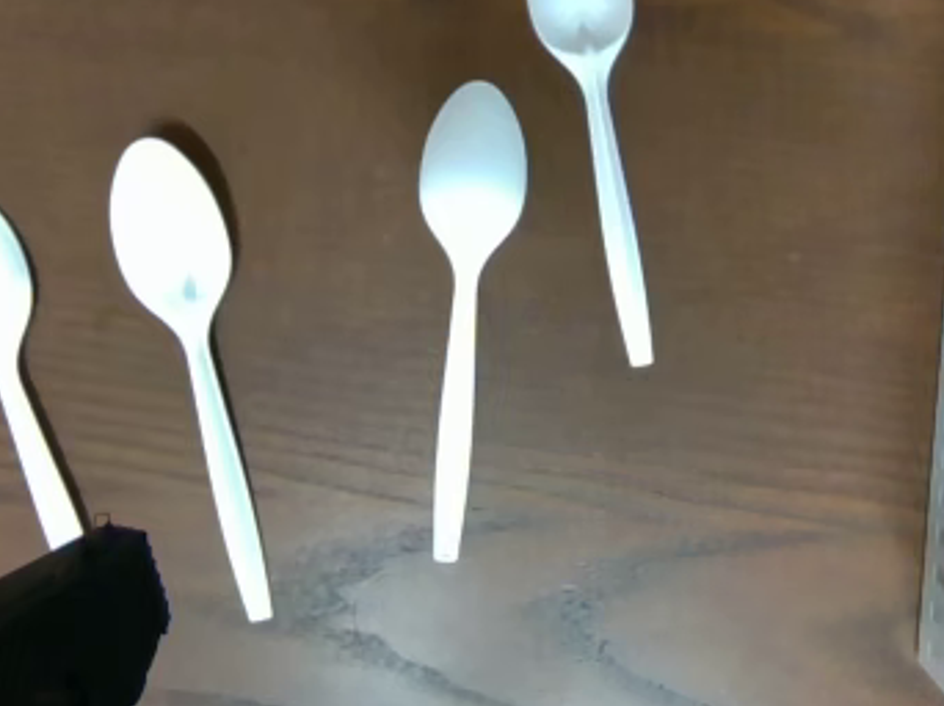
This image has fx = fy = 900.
* **remaining TCP advance to the white utensil handle @ <238, 522>:** 16.7 cm
* **fingers to the white plastic spoon @ <470, 166> forward along the gripper's pointing direction:** 22.7 cm
